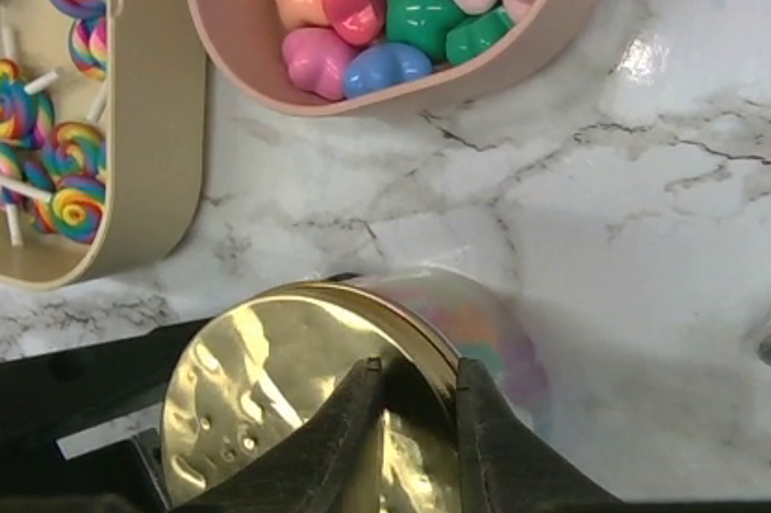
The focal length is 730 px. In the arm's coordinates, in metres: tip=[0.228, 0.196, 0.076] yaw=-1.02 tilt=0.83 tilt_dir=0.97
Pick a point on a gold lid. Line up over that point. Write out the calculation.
Gold lid: pixel (271, 358)
Where the gripper would land: (421, 379)
Error right in the image ~ -0.036 m
Error up in the image ~ 0.002 m
Image right, in the arm's axes = (cos(yaw), sin(yaw)) = (cos(-1.02), sin(-1.02)) = (0.523, -0.852)
Image up, in the arm's axes = (-sin(yaw), cos(yaw)) = (0.852, 0.523)
Move = error right * image right + error up * image up = -0.036 * (0.523, -0.852) + 0.002 * (0.852, 0.523) = (-0.017, 0.032) m
Goal = tip + move = (0.228, 0.196) + (-0.017, 0.032) = (0.211, 0.228) m
Length of the move = sqrt((-0.017)**2 + 0.032**2) = 0.036 m
Lined up before moving (within 0.02 m)? 0.036 >= 0.02, so no
